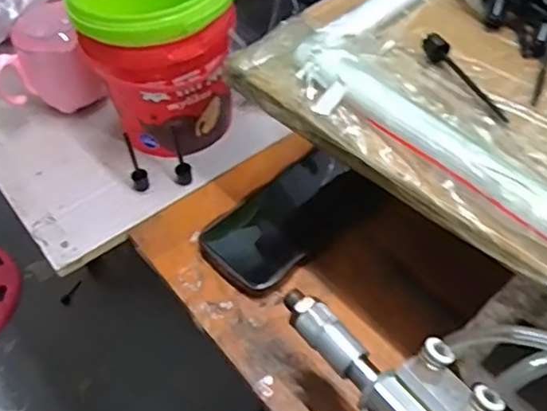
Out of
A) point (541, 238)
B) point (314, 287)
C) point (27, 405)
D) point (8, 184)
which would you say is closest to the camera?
point (541, 238)

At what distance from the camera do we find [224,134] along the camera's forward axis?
59.1 centimetres

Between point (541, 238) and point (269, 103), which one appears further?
point (269, 103)

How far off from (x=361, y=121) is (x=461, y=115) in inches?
2.34

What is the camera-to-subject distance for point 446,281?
0.43m

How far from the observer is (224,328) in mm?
452

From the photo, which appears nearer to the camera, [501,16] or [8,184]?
[501,16]

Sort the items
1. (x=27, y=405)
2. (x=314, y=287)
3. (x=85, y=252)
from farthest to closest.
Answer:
(x=27, y=405) → (x=85, y=252) → (x=314, y=287)

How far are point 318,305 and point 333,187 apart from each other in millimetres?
285

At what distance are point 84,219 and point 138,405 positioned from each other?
0.77m

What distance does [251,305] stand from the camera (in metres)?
0.46

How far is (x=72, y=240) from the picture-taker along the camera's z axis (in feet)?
1.70

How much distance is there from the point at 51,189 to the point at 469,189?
0.38 m

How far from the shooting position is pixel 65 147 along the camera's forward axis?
23.48 inches

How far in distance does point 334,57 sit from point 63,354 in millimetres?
1073

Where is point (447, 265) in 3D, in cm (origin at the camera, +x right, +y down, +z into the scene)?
(12.1, 4.2, 43.6)

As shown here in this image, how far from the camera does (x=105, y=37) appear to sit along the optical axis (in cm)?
47.6

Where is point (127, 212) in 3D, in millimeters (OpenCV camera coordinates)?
(-125, 6, 530)

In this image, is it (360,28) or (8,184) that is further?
(8,184)

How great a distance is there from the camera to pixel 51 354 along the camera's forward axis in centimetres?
128.7

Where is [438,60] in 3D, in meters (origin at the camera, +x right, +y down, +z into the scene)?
(0.110, -0.097, 0.414)

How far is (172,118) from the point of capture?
53.3 centimetres

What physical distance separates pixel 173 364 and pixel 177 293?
0.80m
